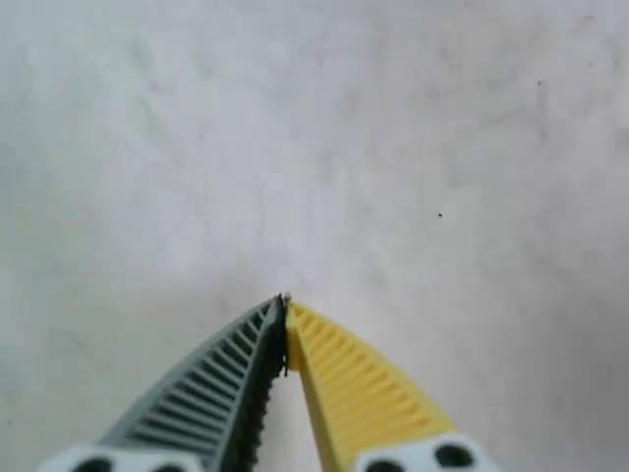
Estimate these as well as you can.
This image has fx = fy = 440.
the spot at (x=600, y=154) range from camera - 6.0in
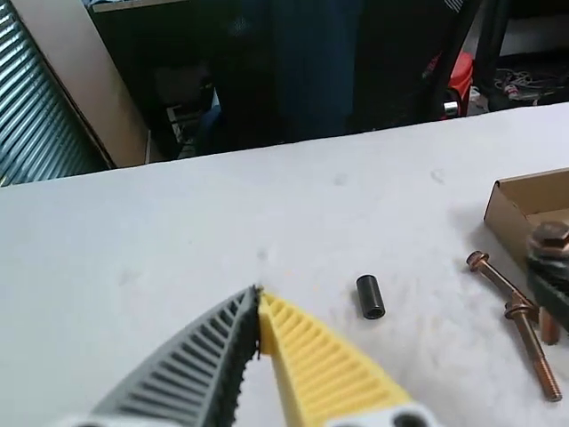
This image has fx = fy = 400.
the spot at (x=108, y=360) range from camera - 13.0in
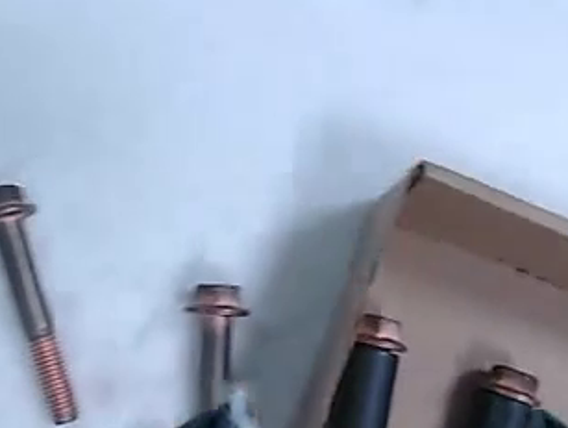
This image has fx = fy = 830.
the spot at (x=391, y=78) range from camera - 11.1in
